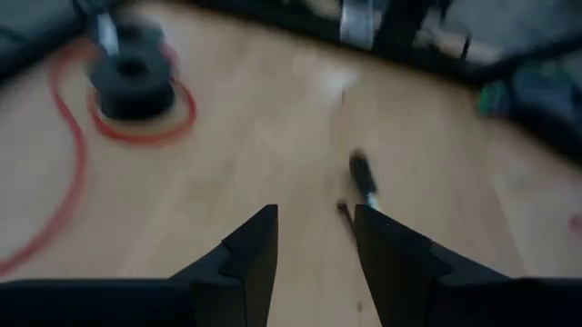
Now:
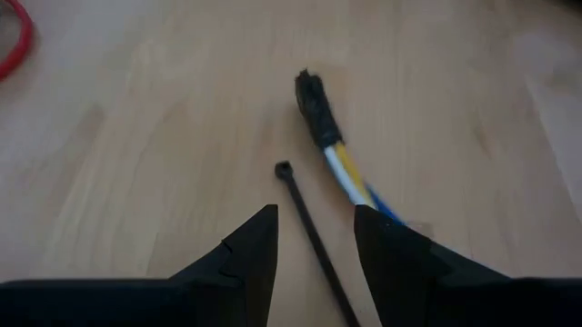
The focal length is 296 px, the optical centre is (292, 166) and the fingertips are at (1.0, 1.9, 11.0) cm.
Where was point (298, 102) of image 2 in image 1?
[350, 168]
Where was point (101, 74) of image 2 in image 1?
[233, 138]
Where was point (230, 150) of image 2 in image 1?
[309, 193]
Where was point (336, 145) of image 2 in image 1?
[375, 195]
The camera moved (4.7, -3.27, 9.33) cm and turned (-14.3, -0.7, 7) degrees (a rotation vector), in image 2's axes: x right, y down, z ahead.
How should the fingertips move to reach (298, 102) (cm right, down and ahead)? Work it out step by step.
Same point in image 1: (350, 168)
Lens distortion: small
With the camera's turn undone = (350, 168) rotated by (14.3, 0.7, -7) degrees = (351, 85)
Disparity in x = 351 - 298 = 53 px
Pixels from centre = 351 - 292 = 59 px
Depth = (focal length · move right - pixels from centre · move ahead) / disparity = (296 · 4.7 - 59 · 9.33) / 53 = (1391.2 - 550.47) / 53 = 840.73 / 53 = 15.9 cm
Right of the camera = (x - centre x) · depth / focal length = (298 - 292) · 15.9 / 296 = 0.3 cm
Down from the camera = (y - centre y) · depth / focal length = (102 - 166) · 15.9 / 296 = -3.4 cm
Offset = (right, down, depth) - fingertips = (0.3, -3.4, 15.9) - (1.0, 1.9, 11.0) = (-0.7, -5.3, 4.9) cm
Between the fingers? no
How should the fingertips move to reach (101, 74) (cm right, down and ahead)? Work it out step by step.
Same point in image 1: (233, 138)
Lens distortion: small
With the camera's turn undone = (233, 138) rotated by (14.3, 0.7, -7) degrees = (226, 68)
Disparity in x = 226 - 101 = 125 px
Pixels from centre = 226 - 292 = -66 px
Depth = (focal length · move right - pixels from centre · move ahead) / disparity = (296 · 4.7 - (-66) · 9.33) / 125 = (1391.2 - (-615.78)) / 125 = 2006.98 / 125 = 16.1 cm
Right of the camera ≈ -10.6 cm
Down from the camera ≈ -5.0 cm
Offset = (right, down, depth) - fingertips = (-10.6, -5.0, 16.1) - (1.0, 1.9, 11.0) = (-11.6, -6.9, 5.1) cm
Between the fingers? no
